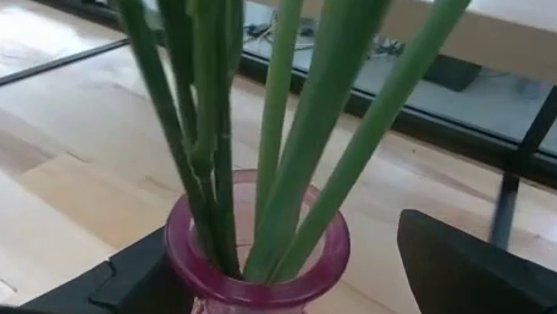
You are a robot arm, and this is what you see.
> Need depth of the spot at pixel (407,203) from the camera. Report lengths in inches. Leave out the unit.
11
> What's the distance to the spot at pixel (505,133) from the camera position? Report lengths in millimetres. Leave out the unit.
325
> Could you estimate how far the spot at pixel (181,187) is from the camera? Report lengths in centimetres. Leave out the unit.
25
